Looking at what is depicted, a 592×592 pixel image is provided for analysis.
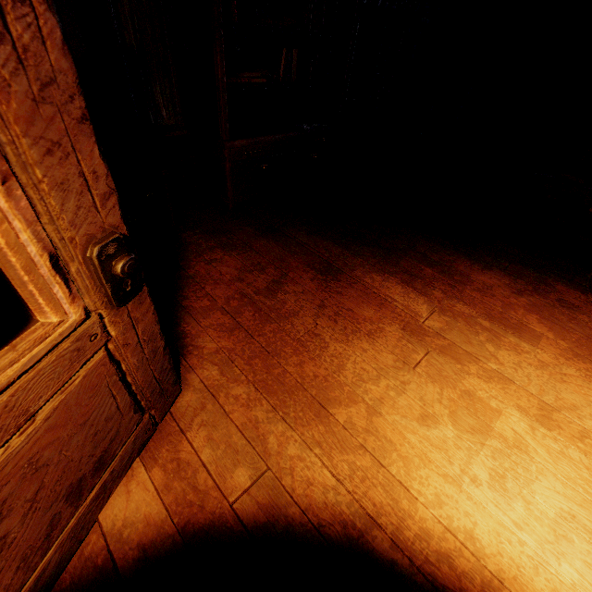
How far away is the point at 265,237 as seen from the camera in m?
3.36

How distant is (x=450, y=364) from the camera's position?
2.26 m

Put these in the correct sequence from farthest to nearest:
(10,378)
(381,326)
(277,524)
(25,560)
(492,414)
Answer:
1. (381,326)
2. (492,414)
3. (277,524)
4. (25,560)
5. (10,378)

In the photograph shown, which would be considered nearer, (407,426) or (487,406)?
(407,426)

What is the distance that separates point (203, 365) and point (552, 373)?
8.64 ft

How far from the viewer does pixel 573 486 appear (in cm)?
170

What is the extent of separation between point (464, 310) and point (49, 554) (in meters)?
3.11

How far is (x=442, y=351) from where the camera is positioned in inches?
92.6

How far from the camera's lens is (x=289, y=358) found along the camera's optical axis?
2.17m

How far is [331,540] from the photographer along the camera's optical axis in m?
1.42

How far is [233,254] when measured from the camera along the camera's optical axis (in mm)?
3061

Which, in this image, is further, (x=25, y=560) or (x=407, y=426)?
(x=407, y=426)

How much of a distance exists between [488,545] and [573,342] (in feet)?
6.49

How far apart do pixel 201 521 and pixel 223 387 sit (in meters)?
0.72

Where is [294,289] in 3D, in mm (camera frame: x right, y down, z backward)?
(-13, -56, -2738)

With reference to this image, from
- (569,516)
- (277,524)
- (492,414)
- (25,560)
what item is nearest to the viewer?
(25,560)

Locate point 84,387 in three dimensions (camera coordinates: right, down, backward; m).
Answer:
(-0.79, 0.34, -1.11)

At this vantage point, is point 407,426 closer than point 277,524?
No

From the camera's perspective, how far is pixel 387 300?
9.00 ft

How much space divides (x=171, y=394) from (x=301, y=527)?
39.6 inches

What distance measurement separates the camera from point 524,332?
8.48 ft

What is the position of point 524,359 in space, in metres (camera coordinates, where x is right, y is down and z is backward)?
(1.82, 0.51, -2.36)

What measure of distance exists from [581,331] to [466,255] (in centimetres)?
125
